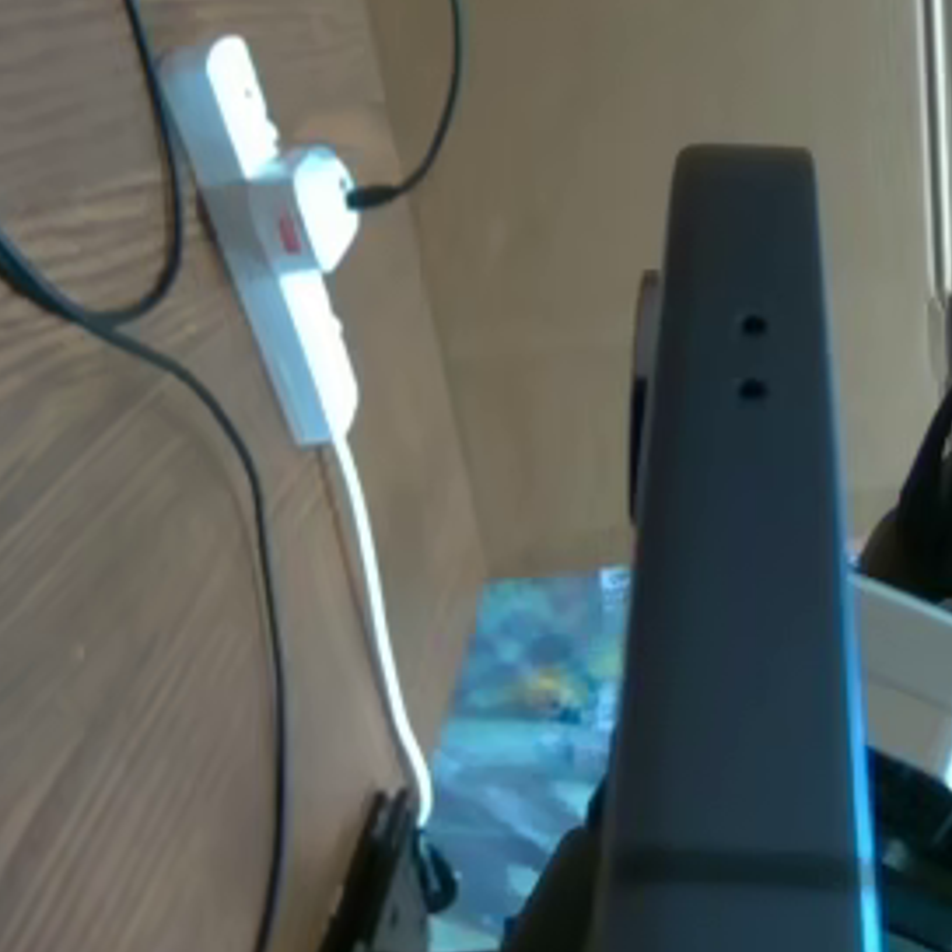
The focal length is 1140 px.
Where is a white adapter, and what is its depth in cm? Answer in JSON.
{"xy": [274, 194], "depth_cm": 52.2}
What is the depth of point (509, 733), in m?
1.122
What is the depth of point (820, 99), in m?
0.900
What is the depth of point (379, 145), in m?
0.865
